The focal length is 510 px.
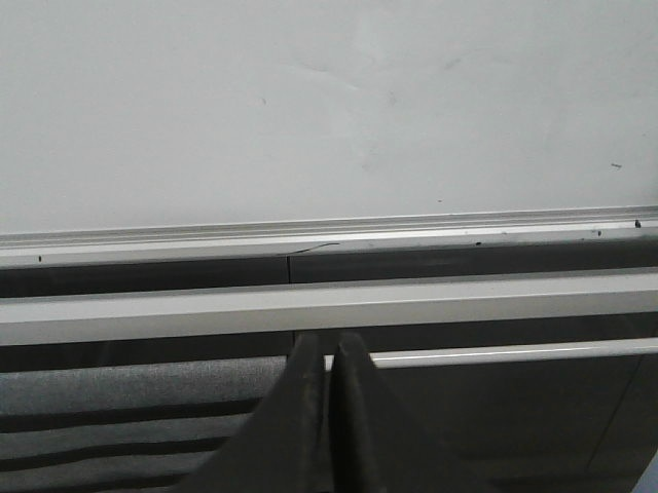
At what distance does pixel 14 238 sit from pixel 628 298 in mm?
332

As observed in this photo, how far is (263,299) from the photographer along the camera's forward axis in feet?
0.936

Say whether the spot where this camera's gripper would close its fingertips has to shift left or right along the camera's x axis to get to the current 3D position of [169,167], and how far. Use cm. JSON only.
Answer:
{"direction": "left", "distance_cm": 7.3}

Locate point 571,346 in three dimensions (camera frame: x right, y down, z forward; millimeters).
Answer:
(156, 78, 331)

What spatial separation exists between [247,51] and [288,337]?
0.174m

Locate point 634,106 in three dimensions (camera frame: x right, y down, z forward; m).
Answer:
(0.136, -0.053, 0.229)

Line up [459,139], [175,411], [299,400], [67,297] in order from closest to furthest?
[299,400]
[459,139]
[67,297]
[175,411]

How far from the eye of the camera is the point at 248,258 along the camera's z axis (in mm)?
267

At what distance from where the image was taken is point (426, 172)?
24.3cm

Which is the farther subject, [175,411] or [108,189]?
[175,411]

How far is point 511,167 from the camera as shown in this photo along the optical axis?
24.4cm

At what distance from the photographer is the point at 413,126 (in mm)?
228

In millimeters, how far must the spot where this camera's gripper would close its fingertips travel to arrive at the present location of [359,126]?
136

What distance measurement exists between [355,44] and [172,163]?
9.7 centimetres

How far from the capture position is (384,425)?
0.252 feet

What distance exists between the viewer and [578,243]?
0.894 ft

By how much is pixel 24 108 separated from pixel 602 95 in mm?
248

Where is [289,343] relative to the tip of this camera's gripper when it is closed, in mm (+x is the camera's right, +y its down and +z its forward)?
(-25, 40, 198)

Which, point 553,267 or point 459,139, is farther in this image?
point 553,267

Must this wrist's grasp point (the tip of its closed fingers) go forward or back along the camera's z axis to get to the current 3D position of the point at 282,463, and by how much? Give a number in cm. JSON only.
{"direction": "back", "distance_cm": 5.1}

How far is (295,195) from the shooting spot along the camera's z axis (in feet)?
0.808

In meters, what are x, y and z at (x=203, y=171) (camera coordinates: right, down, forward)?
(-0.059, -0.025, 0.235)

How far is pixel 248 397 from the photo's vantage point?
330 millimetres

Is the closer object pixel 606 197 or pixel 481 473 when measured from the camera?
pixel 606 197

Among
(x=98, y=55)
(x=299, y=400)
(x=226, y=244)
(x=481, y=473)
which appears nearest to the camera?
(x=299, y=400)

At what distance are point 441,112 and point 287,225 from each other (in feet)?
0.303

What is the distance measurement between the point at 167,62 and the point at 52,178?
0.080 metres
